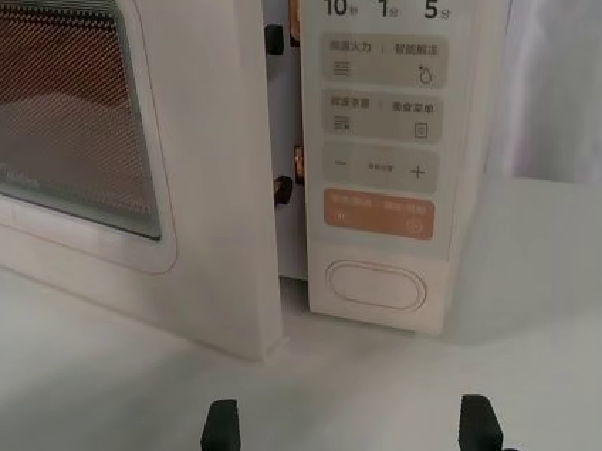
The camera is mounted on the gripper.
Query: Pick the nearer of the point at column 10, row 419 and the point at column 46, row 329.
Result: The point at column 10, row 419 is in front.
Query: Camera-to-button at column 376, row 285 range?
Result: 12.3 inches or so.
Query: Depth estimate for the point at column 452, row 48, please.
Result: Its depth is about 9.4 inches.
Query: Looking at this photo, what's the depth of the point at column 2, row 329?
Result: The point at column 2, row 329 sits about 13.9 inches away.
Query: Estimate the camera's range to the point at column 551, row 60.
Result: 21.2 inches or so.
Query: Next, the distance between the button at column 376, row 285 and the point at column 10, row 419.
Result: Close to 8.1 inches.
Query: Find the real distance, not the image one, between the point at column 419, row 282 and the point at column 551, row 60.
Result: Looks like 14.0 inches.
